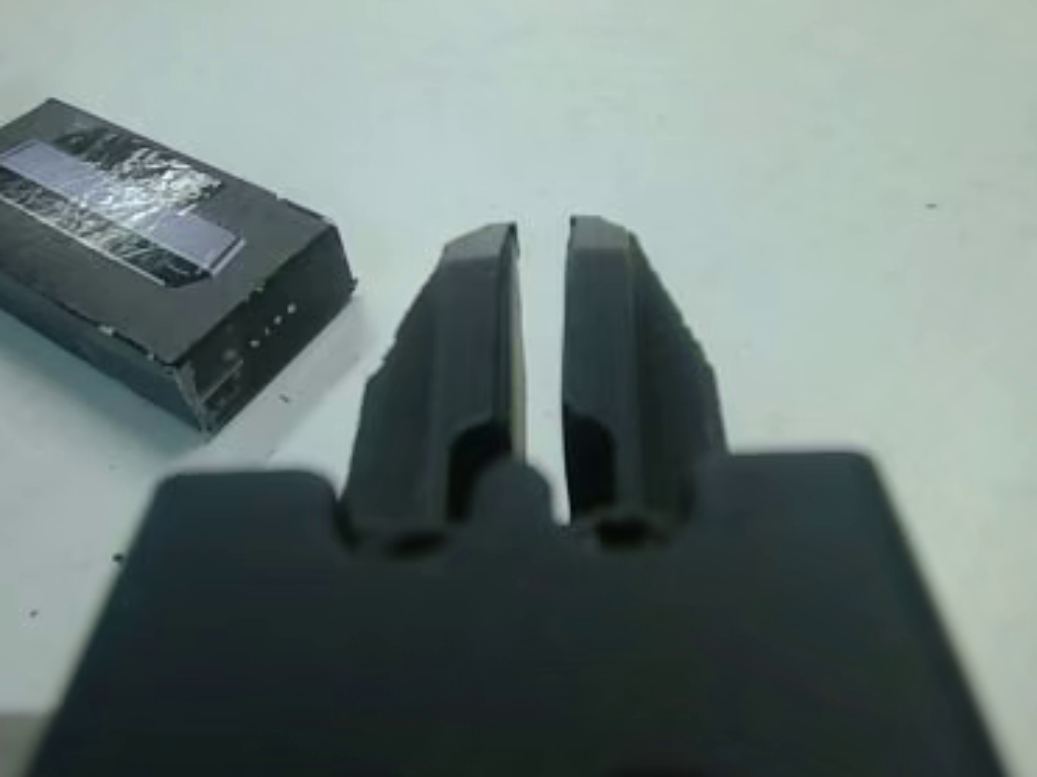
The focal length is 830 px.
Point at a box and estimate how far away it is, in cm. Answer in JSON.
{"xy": [185, 280], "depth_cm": 19.3}
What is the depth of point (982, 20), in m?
0.317
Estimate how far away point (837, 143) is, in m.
0.267
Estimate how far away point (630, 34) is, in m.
0.312
